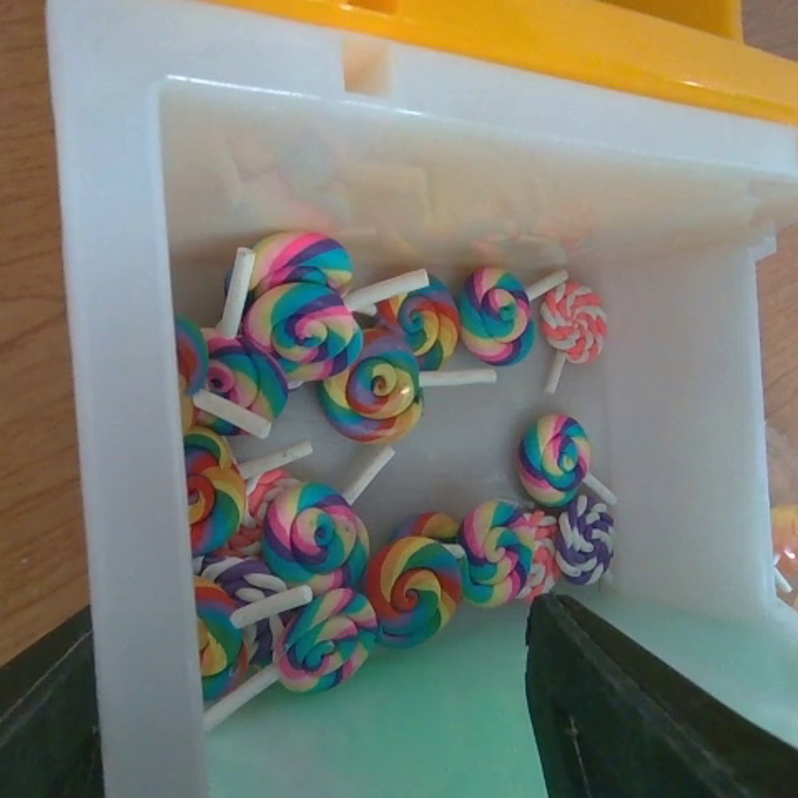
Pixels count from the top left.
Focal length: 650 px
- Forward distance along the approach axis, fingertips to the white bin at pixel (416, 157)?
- ~32 mm.
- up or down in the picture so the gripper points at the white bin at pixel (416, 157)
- Up.
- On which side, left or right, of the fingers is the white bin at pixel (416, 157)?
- Right.
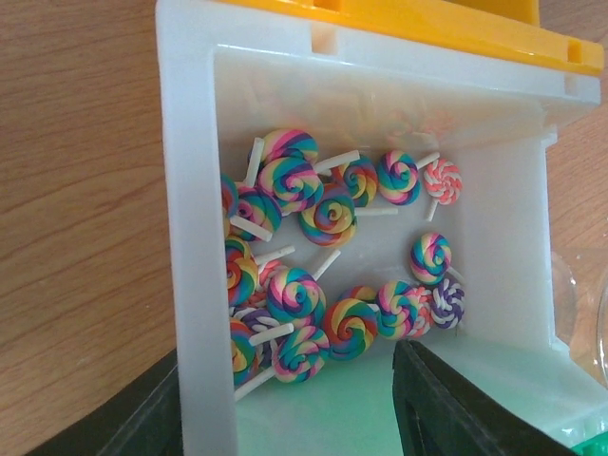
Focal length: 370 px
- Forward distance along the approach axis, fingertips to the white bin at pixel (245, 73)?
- ~24 mm.
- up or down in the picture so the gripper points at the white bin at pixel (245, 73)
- Up.
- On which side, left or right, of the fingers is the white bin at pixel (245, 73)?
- Left.
